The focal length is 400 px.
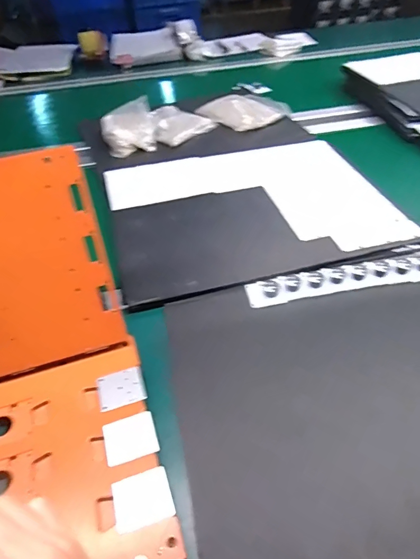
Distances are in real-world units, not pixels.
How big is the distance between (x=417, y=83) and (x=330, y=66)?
34.1cm

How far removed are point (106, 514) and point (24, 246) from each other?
287 mm

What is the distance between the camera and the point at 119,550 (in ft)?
1.115

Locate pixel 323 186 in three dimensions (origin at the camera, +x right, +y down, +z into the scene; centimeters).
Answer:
(21.0, -17.2, 73.7)

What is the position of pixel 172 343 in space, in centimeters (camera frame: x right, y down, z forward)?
(-5.1, 8.5, 53.1)

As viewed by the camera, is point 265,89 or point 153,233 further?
point 265,89

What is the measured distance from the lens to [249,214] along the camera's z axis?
706mm

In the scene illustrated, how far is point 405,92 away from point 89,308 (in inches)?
35.13

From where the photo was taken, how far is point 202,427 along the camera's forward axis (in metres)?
0.456

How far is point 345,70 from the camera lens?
42.63 inches

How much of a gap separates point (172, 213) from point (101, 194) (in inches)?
5.77

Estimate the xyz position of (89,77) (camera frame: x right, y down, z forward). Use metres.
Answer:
(-0.390, -0.653, 1.284)

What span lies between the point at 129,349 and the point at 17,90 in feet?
3.899

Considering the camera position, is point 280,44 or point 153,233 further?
point 280,44

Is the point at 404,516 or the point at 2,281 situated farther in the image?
the point at 2,281

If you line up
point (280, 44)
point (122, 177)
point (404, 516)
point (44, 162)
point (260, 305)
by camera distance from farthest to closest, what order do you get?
point (280, 44)
point (122, 177)
point (260, 305)
point (44, 162)
point (404, 516)

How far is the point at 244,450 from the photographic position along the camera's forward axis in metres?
0.446

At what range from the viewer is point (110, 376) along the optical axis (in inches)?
18.00

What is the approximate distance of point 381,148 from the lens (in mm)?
884

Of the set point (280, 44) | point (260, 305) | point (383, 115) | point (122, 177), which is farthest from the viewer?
point (280, 44)

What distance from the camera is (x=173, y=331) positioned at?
544 mm

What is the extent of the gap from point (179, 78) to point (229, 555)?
1.348 metres

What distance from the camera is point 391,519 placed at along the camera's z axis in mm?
386
